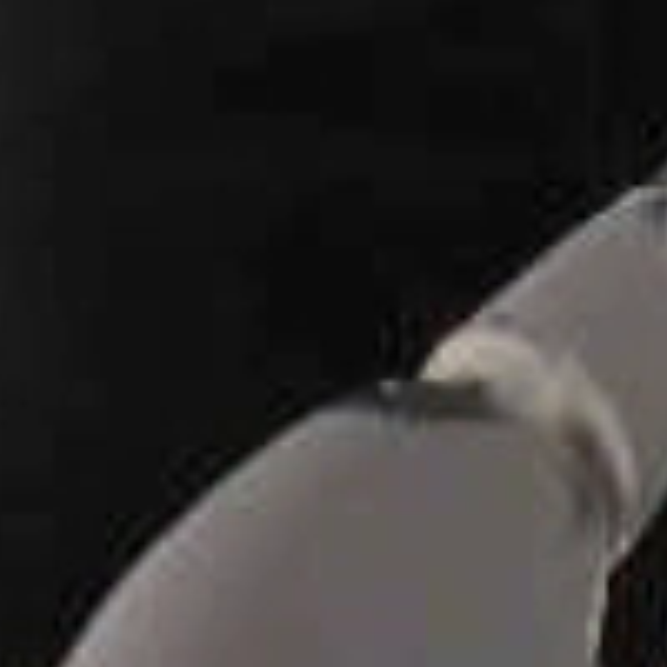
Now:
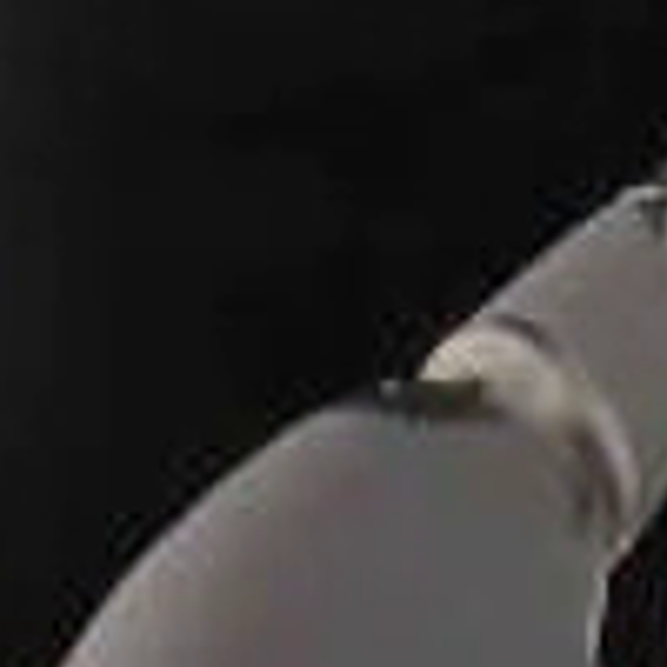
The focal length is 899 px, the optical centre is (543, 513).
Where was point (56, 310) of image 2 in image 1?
[51, 278]
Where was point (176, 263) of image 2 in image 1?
[170, 225]
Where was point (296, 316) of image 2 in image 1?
[292, 270]
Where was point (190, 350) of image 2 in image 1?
[186, 309]
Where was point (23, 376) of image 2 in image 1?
[19, 347]
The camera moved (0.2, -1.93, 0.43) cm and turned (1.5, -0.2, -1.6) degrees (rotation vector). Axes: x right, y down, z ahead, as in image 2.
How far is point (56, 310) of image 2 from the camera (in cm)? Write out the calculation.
In image 1: (51, 278)
Lens distortion: too large to triangulate
Estimated depth: about 91.7 cm
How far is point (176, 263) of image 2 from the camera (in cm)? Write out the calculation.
In image 1: (170, 225)
Lens distortion: too large to triangulate
Estimated depth: about 85.4 cm
